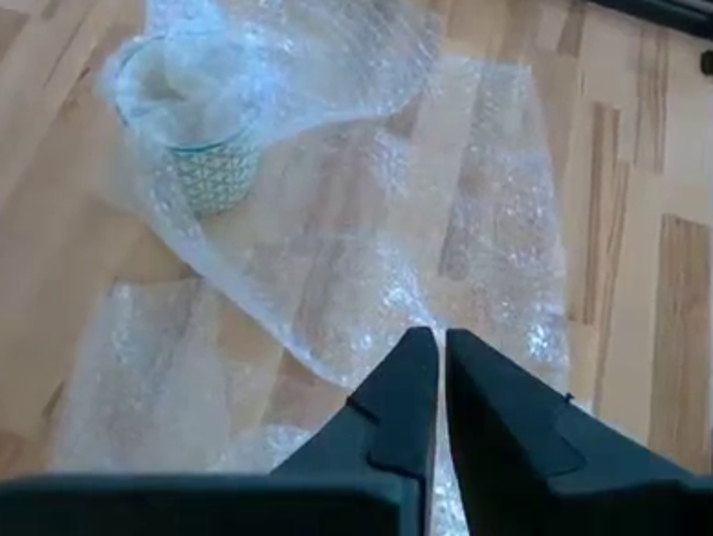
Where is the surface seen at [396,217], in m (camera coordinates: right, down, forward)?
(0.031, -0.039, 0.455)

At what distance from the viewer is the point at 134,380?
392 mm

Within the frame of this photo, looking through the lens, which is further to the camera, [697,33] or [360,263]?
[697,33]

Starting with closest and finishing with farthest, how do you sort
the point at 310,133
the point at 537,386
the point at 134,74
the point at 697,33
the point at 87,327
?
the point at 537,386
the point at 134,74
the point at 87,327
the point at 310,133
the point at 697,33

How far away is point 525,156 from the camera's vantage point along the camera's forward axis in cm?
48.7

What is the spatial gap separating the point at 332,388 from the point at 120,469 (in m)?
0.139

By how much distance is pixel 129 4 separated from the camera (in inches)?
19.59

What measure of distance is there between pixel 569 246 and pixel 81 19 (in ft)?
1.423

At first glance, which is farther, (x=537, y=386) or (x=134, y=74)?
(x=134, y=74)

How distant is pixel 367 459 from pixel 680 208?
0.511 m

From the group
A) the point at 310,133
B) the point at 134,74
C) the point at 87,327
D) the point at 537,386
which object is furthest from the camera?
the point at 310,133

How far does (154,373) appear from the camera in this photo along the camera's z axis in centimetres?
39.4

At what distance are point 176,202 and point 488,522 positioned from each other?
400 millimetres

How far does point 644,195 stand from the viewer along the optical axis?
48.7 centimetres

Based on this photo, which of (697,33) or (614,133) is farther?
(697,33)

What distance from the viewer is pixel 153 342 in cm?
40.1

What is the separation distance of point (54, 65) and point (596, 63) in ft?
1.520

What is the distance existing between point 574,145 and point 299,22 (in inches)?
10.21

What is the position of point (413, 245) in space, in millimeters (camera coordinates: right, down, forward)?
(43, -17, 448)

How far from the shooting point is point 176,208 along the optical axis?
43.7cm

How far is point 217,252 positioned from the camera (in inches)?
16.86

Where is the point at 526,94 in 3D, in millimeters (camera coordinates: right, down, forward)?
(150, -152, 511)

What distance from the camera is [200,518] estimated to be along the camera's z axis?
1.39 inches
